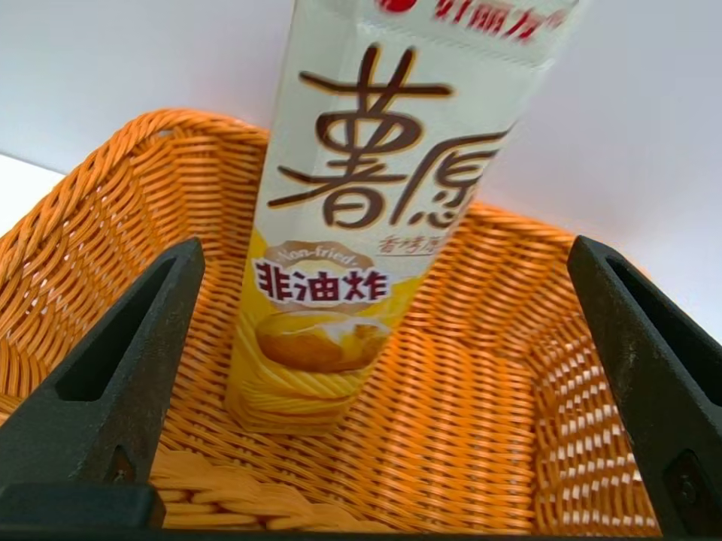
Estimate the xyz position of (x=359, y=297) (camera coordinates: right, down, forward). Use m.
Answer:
(0.000, 0.008, 0.154)

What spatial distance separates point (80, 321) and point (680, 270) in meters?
0.32

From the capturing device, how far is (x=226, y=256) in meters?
0.30

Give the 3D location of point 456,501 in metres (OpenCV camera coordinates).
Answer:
(0.046, 0.113, 0.238)

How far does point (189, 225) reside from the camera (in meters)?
0.29

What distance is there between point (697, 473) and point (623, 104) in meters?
0.20

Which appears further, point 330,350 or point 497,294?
point 497,294

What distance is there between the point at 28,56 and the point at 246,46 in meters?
0.14

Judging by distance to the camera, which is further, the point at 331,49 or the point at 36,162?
the point at 36,162

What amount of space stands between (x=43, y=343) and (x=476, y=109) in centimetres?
19.2

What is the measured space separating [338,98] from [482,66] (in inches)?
1.17

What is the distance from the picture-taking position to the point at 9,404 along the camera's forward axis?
6.19 inches

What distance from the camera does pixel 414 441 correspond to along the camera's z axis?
25.6cm

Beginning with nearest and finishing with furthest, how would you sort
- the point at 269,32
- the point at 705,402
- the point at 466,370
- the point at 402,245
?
the point at 705,402 → the point at 402,245 → the point at 269,32 → the point at 466,370

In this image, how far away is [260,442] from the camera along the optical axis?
9.38 inches

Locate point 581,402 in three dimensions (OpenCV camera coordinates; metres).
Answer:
(0.115, 0.069, 0.258)

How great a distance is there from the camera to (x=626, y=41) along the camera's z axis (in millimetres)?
208

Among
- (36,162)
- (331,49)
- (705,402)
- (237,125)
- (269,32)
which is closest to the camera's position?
(705,402)

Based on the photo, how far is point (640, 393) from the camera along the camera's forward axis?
9.0 cm

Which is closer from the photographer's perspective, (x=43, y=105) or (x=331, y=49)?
(x=331, y=49)

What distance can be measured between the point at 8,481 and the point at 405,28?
9.5 centimetres

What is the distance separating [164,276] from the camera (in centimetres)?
10.3

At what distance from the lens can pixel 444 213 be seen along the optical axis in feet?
0.43
